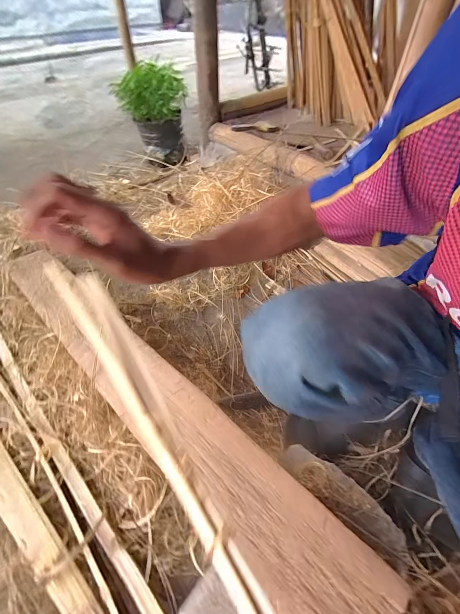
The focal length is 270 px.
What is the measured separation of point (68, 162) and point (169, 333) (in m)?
1.420

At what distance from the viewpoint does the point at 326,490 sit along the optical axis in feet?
1.356

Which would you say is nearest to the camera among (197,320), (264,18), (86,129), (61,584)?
(61,584)

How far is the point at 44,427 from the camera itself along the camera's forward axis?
531 millimetres

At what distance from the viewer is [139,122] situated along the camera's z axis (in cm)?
123.3

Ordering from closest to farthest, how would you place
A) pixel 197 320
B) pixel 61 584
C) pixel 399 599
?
pixel 399 599, pixel 61 584, pixel 197 320

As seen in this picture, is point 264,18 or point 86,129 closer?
point 264,18

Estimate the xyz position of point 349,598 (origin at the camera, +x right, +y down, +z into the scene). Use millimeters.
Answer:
(135, 329, 309)

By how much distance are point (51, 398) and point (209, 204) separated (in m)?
0.697

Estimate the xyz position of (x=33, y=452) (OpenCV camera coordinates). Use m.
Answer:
(-0.374, 0.276, 0.521)

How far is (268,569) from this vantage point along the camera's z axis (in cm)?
32.9

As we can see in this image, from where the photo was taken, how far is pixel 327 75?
1.076 metres

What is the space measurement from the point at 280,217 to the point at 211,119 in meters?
1.067

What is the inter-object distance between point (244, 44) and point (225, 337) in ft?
4.222

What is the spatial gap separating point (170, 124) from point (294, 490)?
1479 mm

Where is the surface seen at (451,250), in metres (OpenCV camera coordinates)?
(0.184, -0.047, 0.228)

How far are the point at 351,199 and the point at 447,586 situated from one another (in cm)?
58.5

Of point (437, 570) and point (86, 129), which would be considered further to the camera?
point (86, 129)

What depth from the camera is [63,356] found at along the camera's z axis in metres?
0.617

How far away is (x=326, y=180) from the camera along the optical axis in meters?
0.327

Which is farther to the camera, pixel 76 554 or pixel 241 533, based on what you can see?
pixel 76 554

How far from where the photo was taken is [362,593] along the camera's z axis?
31.2cm

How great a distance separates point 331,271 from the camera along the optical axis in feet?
2.662
